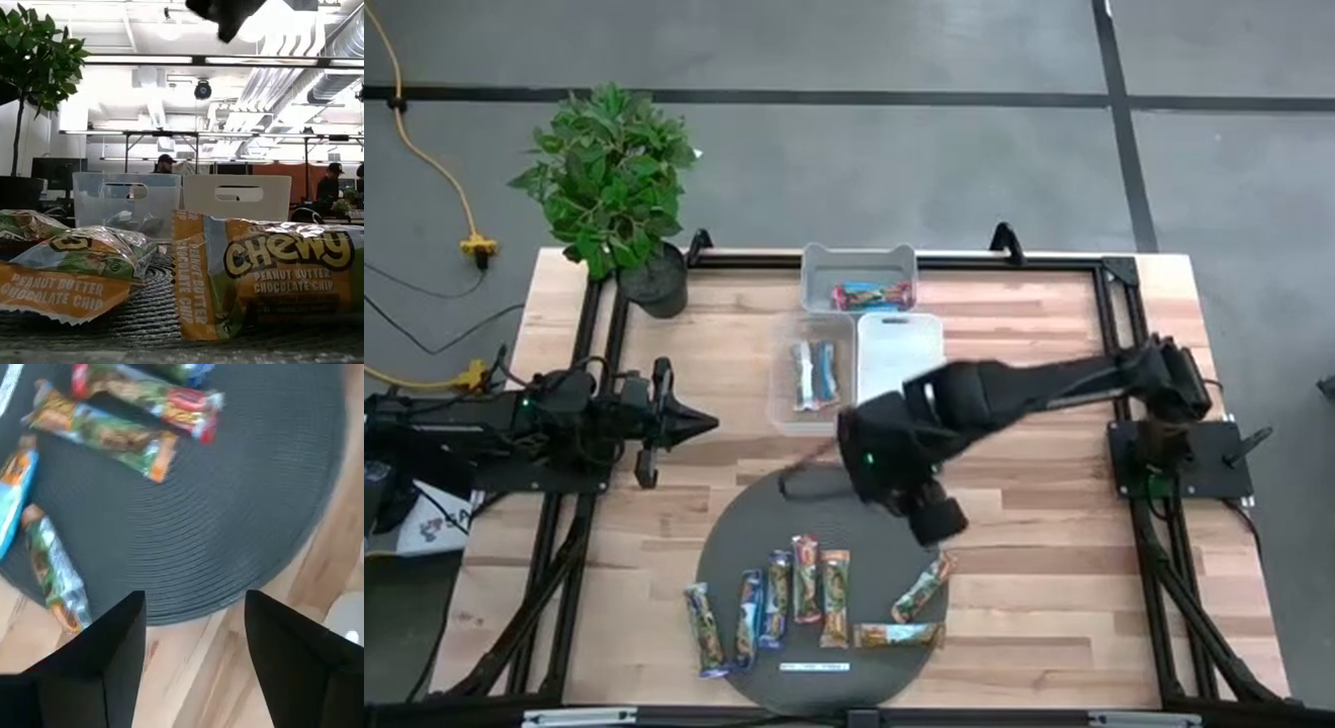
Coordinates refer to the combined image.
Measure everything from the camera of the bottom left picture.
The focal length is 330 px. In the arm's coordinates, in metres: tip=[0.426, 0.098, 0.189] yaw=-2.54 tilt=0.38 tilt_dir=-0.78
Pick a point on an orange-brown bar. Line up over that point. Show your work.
Orange-brown bar: at (106, 433)
Going straight down, the gripper lands at: (189, 571)
Error right in the image ≈ -0.071 m
Error up in the image ≈ 0.118 m
Image right, in the arm's axes = (cos(yaw), sin(yaw)) = (cos(-2.54), sin(-2.54)) = (-0.824, -0.566)
Image up, in the arm's axes = (-sin(yaw), cos(yaw)) = (0.566, -0.824)
Move = error right × image right + error up × image up = -0.071 × (-0.824, -0.566) + 0.118 × (0.566, -0.824) = (0.125, -0.057) m
Goal = tip + move = (0.426, 0.098) + (0.125, -0.057) = (0.551, 0.041) m
Distance to move = √(0.125² + (-0.057)²) = 0.137 m
Lined up to begin with (within 0.02 m)? 0.137 ≥ 0.02, so no
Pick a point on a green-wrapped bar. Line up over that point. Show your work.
Green-wrapped bar: at (55, 575)
Going straight down, the gripper lands at: (189, 571)
Error right in the image ≈ -0.113 m
Error up in the image ≈ -0.004 m
Image right, in the arm's axes = (cos(yaw), sin(yaw)) = (cos(-2.54), sin(-2.54)) = (-0.824, -0.566)
Image up, in the arm's axes = (-sin(yaw), cos(yaw)) = (0.566, -0.824)
Move = error right × image right + error up × image up = -0.113 × (-0.824, -0.566) + (-0.004) × (0.566, -0.824) = (0.091, 0.067) m
Goal = tip + move = (0.426, 0.098) + (0.091, 0.067) = (0.517, 0.165) m
Distance to move = √(0.091² + 0.067²) = 0.113 m
Lined up to begin with (within 0.02 m)? 0.113 ≥ 0.02, so no
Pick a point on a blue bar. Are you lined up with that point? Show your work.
Blue bar: at (4, 501)
Going straight down, the gripper lands at: (189, 571)
Error right in the image ≈ -0.152 m
Error up in the image ≈ 0.058 m
Image right, in the arm's axes = (cos(yaw), sin(yaw)) = (cos(-2.54), sin(-2.54)) = (-0.824, -0.566)
Image up, in the arm's axes = (-sin(yaw), cos(yaw)) = (0.566, -0.824)
Move = error right × image right + error up × image up = -0.152 × (-0.824, -0.566) + 0.058 × (0.566, -0.824) = (0.158, 0.038) m
Goal = tip + move = (0.426, 0.098) + (0.158, 0.038) = (0.584, 0.136) m
Distance to move = √(0.158² + 0.038²) = 0.163 m
Lined up (within 0.02 m)? 0.163 ≥ 0.02, so no
